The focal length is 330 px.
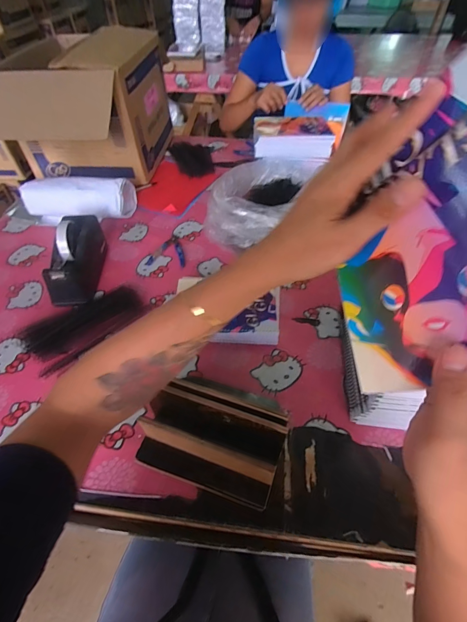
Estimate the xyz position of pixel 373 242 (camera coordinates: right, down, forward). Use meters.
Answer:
(0.106, -0.052, 0.247)

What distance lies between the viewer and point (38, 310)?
2.255 ft

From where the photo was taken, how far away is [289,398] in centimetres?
54.3

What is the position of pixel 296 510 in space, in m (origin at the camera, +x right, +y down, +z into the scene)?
(0.085, 0.268, 0.439)

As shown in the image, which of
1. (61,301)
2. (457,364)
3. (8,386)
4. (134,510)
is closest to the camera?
(457,364)

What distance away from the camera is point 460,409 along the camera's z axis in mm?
195

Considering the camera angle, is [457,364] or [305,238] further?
[305,238]

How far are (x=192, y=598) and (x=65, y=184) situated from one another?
3.043 feet

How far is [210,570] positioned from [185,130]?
105.25 inches

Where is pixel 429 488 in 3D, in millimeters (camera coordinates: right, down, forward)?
(125, 114, 209)

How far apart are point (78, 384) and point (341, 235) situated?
25.0cm

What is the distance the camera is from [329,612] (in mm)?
1031

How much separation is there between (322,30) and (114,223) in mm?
1003

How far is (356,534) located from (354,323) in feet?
1.05

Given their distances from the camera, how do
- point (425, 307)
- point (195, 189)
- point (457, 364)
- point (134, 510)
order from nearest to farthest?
point (457, 364) < point (425, 307) < point (134, 510) < point (195, 189)

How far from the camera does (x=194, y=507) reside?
0.44 metres

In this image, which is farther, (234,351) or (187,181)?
(187,181)

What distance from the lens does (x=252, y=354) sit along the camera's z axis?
1.964 feet

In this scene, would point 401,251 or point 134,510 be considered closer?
point 401,251

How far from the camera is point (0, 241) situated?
85.2cm

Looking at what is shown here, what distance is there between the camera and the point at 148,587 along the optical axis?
1.739 feet

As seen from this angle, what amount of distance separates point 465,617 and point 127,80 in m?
1.11

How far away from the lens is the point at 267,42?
3.872 feet
